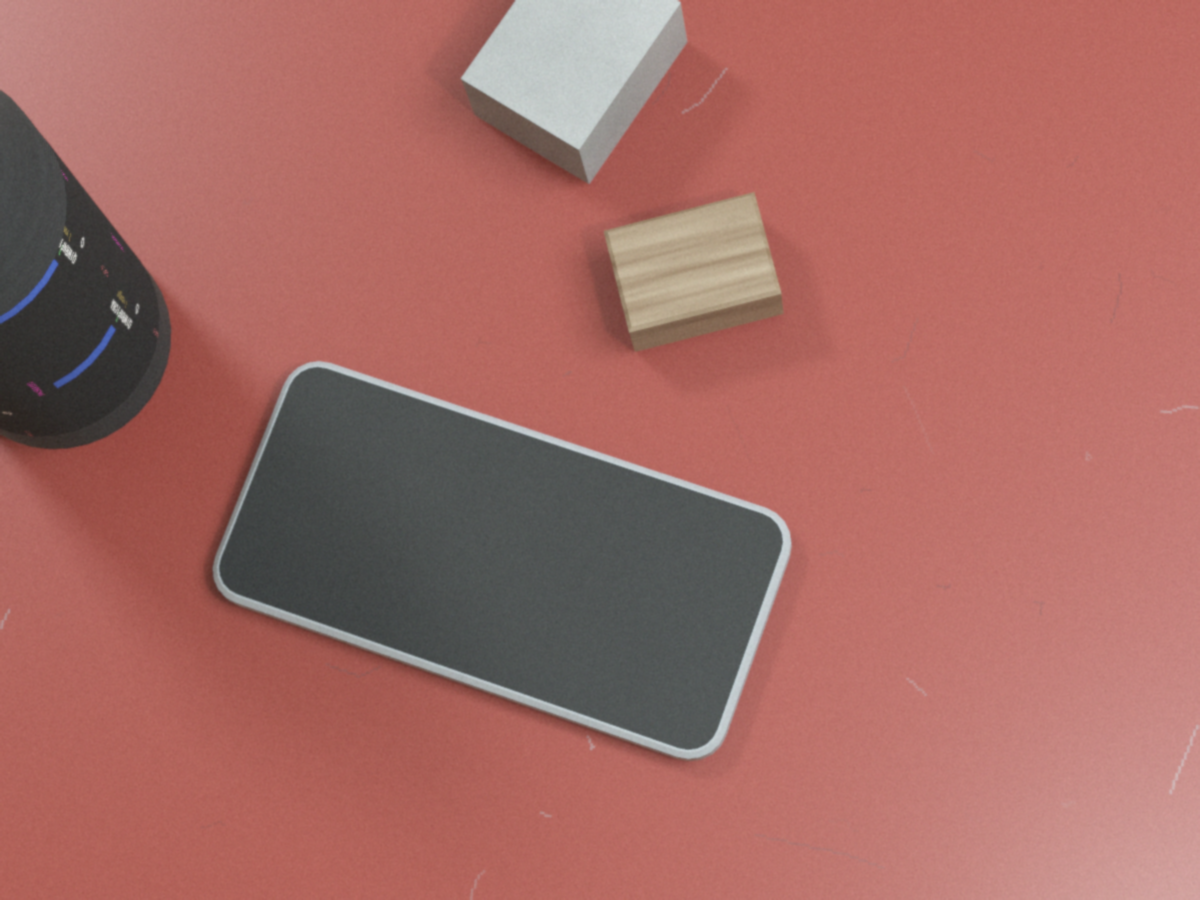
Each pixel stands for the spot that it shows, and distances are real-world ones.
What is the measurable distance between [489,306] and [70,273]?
0.454 feet

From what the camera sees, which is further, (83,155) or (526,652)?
(83,155)

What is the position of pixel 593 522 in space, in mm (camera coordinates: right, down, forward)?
(-2, 20, 830)

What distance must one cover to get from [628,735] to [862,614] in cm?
7.3

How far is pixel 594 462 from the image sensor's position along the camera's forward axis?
834mm

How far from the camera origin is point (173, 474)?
854mm

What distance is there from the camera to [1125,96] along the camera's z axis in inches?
33.66

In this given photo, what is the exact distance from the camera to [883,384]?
2.758ft

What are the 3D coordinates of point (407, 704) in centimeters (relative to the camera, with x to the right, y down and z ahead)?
(-5.3, 7.0, 83.1)

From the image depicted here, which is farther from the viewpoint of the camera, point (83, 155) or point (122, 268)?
point (83, 155)

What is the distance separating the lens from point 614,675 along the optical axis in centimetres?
81.9

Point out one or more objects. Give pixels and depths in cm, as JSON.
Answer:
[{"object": "block", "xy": [574, 74], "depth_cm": 84.2}]

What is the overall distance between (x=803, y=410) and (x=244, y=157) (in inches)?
7.09

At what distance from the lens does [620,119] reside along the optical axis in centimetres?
85.5

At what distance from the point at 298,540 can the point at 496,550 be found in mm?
56

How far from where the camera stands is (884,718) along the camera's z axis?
81.7 cm

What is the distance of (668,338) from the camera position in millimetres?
844
